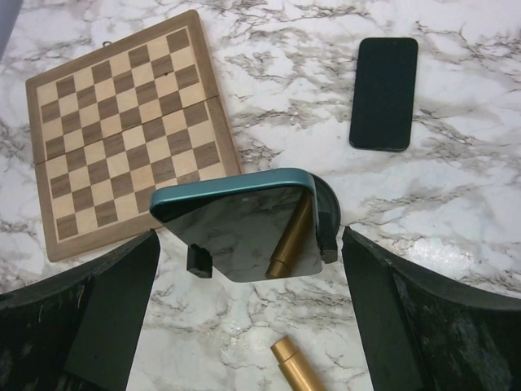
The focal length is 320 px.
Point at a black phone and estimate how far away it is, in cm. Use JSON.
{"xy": [386, 67], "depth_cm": 39.9}
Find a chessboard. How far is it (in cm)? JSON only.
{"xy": [129, 122], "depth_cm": 43.8}
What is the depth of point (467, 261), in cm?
35.2
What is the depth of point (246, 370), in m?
0.379
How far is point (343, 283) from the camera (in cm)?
37.4
